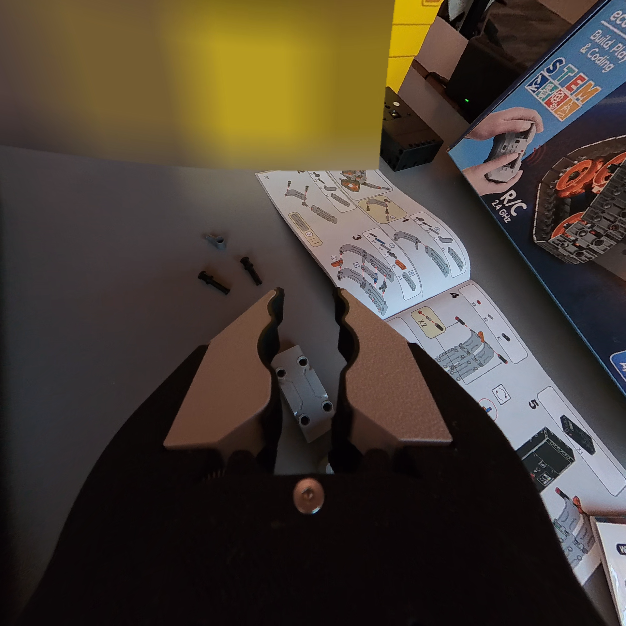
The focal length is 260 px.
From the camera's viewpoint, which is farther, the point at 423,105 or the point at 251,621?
the point at 423,105

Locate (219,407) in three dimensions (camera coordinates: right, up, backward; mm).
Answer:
(-26, -26, -72)

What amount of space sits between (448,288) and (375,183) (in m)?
0.129

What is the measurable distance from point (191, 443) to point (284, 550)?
0.032 metres

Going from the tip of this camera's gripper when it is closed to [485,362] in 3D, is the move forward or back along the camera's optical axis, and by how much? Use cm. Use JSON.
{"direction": "forward", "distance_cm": 4.3}

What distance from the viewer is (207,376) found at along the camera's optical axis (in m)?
0.081

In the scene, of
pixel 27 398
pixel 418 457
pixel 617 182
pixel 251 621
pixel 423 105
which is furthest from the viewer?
pixel 423 105

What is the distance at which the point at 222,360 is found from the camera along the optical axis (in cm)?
8.7

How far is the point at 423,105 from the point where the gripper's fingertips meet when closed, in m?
0.363

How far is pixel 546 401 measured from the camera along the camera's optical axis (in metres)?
0.192

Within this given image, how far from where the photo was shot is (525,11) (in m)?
2.960

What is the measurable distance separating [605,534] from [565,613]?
0.194 metres

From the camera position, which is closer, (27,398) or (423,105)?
(27,398)

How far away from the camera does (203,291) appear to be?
0.628ft

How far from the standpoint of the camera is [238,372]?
0.271 feet

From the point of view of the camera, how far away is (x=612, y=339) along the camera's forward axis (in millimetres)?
178

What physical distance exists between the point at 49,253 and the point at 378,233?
24.6 cm

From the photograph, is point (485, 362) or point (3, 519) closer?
point (3, 519)

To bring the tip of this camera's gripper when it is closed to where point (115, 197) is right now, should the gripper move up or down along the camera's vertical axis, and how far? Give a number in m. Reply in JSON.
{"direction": "up", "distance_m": 0.082}

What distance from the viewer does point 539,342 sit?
0.701 ft

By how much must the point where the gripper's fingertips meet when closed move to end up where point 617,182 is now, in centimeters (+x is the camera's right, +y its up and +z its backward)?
(20.8, 7.5, -2.4)

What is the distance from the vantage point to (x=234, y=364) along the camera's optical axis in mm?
86

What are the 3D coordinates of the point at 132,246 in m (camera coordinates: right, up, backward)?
(-0.136, 0.050, -0.198)

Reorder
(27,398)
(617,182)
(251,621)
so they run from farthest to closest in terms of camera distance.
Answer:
(617,182) → (27,398) → (251,621)

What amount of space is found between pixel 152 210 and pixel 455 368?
0.268 meters

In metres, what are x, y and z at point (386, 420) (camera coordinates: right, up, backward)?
(0.019, -0.028, -0.068)
